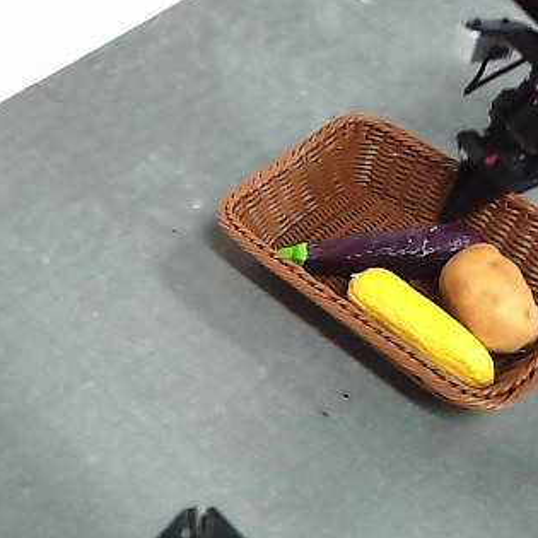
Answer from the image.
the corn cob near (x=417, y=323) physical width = 1.5 inches.
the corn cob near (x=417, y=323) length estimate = 5.2 inches.
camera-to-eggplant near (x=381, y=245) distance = 25.6 inches.
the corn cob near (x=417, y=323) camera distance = 23.1 inches.
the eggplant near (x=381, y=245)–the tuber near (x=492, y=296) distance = 4.1 inches.
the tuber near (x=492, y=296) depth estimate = 23.3 inches.
